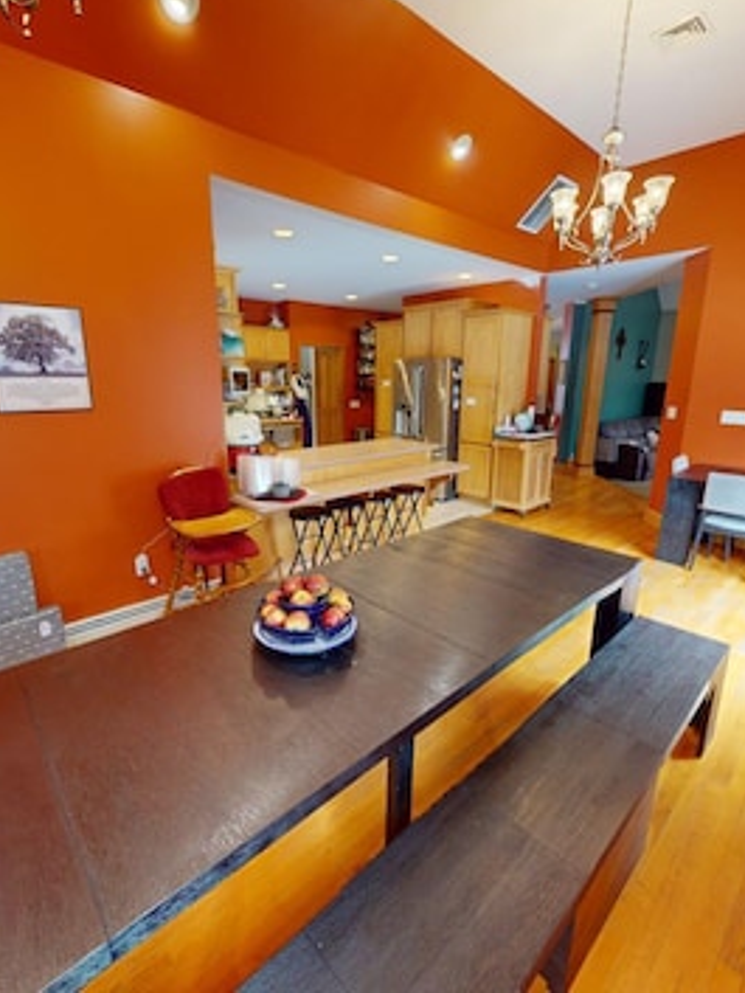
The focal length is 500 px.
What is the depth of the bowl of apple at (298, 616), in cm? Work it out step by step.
Endpoints: (252, 625), (358, 625)
Actual size ~ 28.0 cm
Size in pixels = 358 - 252 = 106 px
Distance from the camera = focal length * actual size / size in pixels = 500 * 28.0 / 106 = 132.1 cm
